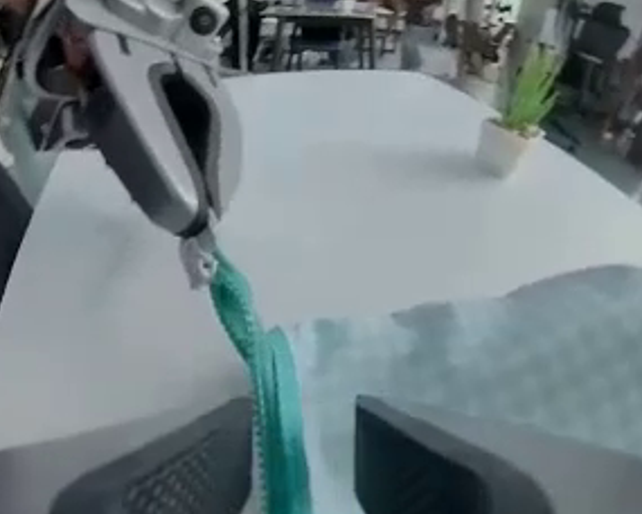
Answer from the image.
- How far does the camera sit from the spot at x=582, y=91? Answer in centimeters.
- Approximately 196.4 cm
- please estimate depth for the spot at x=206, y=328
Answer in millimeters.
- Approximately 175 mm
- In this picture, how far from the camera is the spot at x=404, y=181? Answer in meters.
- Approximately 0.297 m
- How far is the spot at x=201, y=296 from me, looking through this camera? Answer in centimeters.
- Approximately 19.0 cm
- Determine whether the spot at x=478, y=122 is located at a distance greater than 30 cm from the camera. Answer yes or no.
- Yes
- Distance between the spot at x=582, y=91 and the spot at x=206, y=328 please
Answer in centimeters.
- Approximately 292.4 cm
